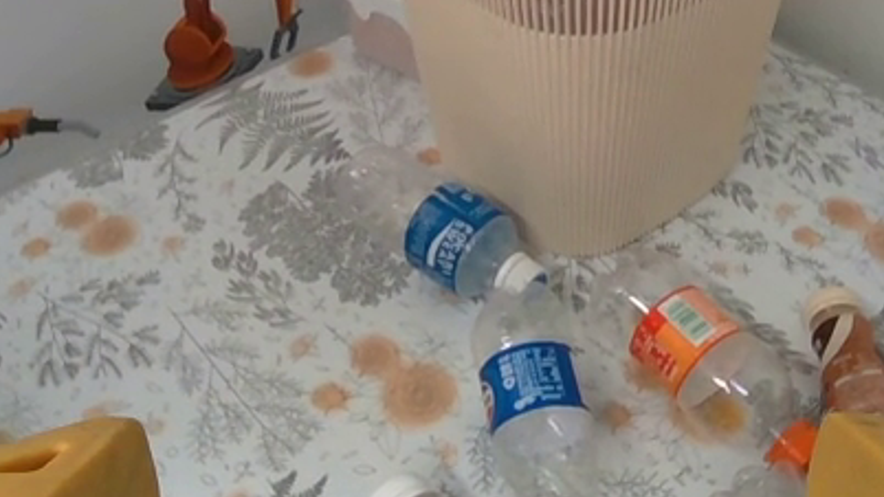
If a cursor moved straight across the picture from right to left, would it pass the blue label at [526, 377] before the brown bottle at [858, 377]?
no
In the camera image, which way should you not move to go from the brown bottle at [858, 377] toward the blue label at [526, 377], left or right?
right
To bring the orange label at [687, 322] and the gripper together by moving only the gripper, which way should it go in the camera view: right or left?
right
